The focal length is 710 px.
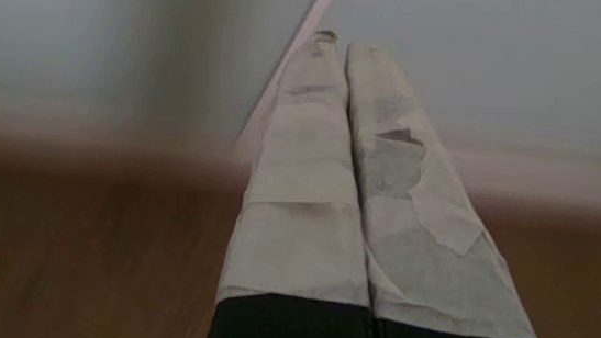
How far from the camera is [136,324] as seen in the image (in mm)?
801

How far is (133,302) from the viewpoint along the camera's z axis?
2.655 feet

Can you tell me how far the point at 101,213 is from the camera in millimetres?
821

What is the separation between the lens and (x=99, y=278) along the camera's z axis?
80.6 cm

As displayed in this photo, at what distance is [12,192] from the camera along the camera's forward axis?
2.601 feet

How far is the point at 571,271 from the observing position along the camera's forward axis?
3.288 feet

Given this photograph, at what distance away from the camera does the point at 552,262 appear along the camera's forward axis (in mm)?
988

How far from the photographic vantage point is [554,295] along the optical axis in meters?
0.994

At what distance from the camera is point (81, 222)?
817 mm
